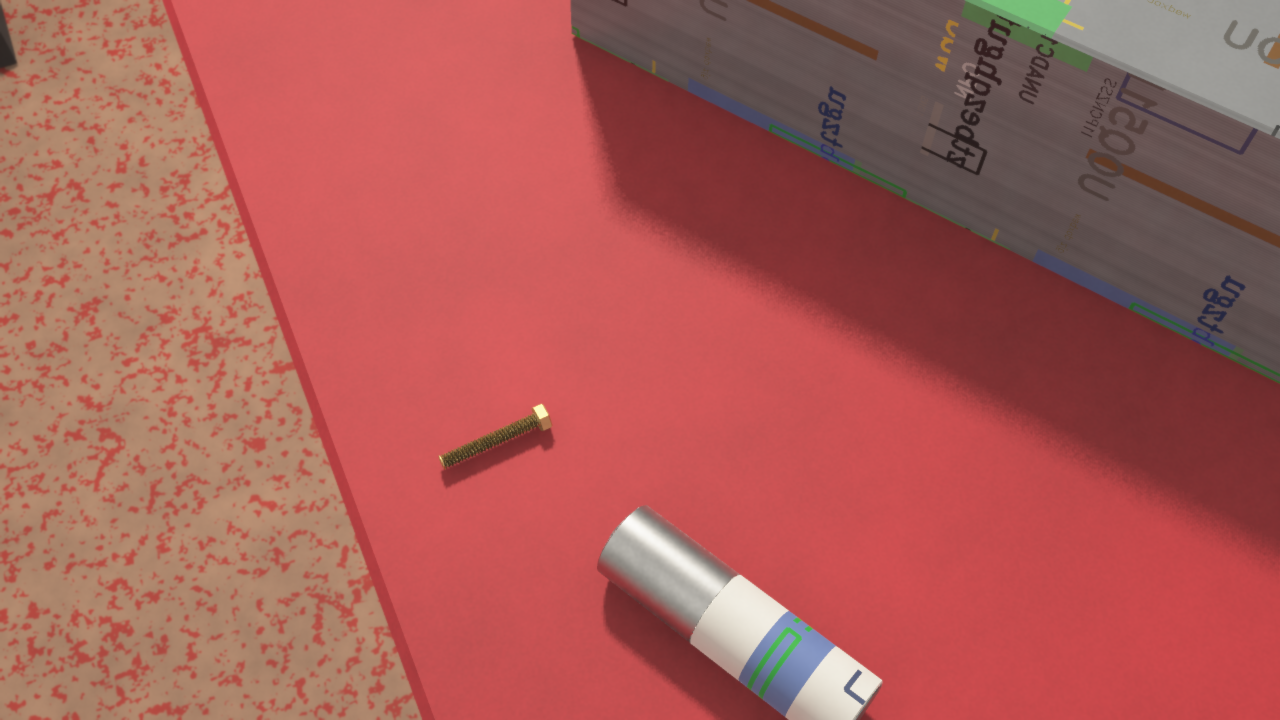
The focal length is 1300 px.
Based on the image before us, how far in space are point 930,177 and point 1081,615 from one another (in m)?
0.093

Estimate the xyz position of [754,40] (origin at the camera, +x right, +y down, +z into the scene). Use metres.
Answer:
(0.024, -0.066, 0.268)

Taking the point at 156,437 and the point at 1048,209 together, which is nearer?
the point at 1048,209

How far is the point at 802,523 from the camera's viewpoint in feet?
0.779

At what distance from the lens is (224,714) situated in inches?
45.05

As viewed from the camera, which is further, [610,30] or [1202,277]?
[610,30]

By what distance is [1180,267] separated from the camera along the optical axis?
0.809 feet

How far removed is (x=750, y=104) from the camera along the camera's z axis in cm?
28.3

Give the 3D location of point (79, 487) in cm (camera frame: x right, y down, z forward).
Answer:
(-54.1, 12.3, 125.7)

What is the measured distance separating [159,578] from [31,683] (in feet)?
0.449

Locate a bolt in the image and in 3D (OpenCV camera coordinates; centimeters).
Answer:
(498, 436), at (-2.6, 1.4, 24.2)

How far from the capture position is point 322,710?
3.765 feet

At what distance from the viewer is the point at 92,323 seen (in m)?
1.357

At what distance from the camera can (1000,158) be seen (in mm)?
252

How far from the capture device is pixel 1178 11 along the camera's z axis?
22.8 cm

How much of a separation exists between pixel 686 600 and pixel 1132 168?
0.112 metres

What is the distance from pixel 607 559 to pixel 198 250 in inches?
50.64

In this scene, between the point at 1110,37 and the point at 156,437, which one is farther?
the point at 156,437
